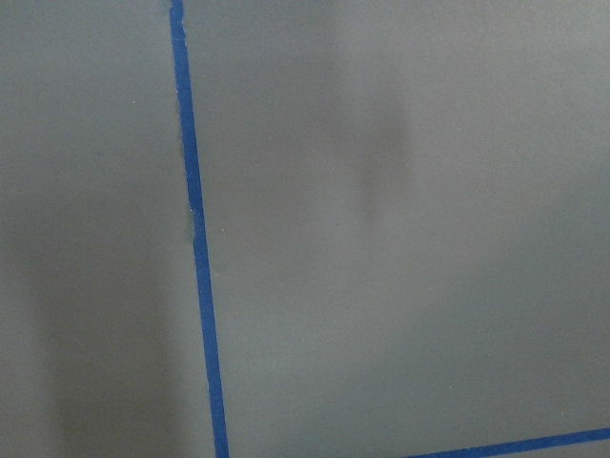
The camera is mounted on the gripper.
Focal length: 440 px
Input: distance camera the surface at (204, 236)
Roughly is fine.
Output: Close to 32 centimeters.
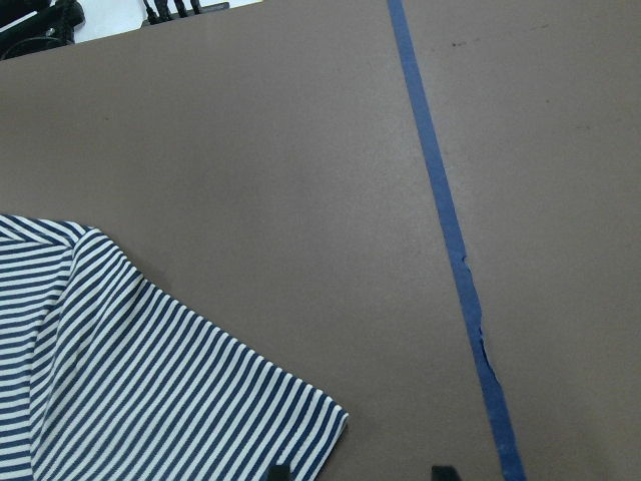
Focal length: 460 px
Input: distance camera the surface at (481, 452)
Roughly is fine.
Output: Close to 23 centimeters.
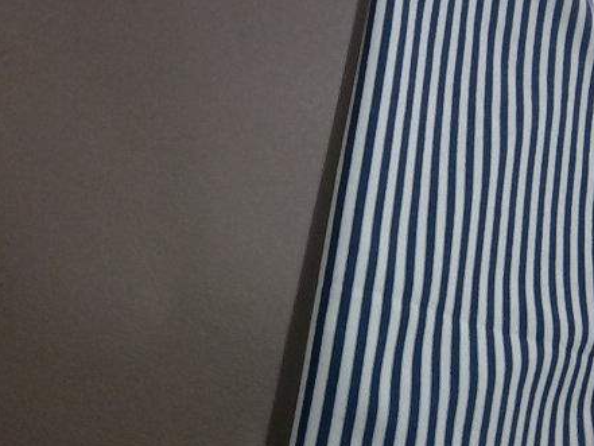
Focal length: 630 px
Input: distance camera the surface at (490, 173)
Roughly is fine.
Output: Close to 21 centimeters.
